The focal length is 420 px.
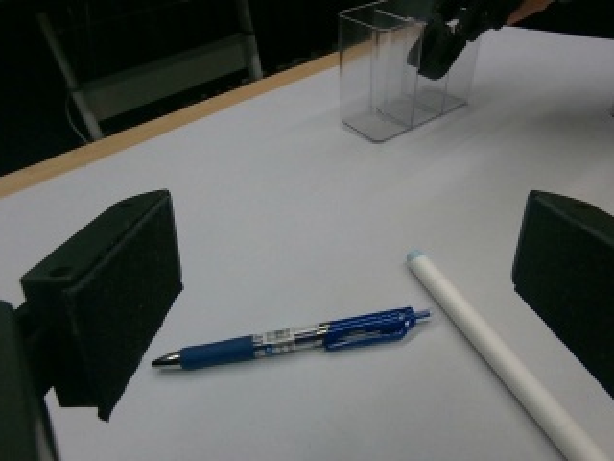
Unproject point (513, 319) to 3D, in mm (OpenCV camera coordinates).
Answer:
(111, 48, 219)

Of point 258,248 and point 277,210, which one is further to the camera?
point 277,210

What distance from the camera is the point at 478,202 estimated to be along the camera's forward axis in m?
0.301

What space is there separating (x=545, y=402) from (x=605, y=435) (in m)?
0.027

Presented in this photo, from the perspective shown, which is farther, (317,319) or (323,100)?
(323,100)

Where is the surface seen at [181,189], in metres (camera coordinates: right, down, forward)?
(-0.110, -0.036, 0.370)

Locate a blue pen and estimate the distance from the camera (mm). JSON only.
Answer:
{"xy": [296, 339], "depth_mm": 220}

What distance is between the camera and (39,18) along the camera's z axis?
55.76 inches

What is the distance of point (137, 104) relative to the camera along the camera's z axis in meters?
1.786

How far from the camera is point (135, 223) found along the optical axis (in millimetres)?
84

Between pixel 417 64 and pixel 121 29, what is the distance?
2.018m

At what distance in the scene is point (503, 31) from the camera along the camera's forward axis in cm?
60.0

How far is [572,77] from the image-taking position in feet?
1.466

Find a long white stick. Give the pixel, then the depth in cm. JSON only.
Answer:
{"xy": [497, 354], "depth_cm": 19.4}

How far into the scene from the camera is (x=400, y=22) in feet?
1.248

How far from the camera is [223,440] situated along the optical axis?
190 millimetres

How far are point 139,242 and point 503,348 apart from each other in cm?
17.7

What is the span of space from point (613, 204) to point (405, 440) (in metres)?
0.225

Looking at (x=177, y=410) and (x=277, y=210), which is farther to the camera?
(x=277, y=210)
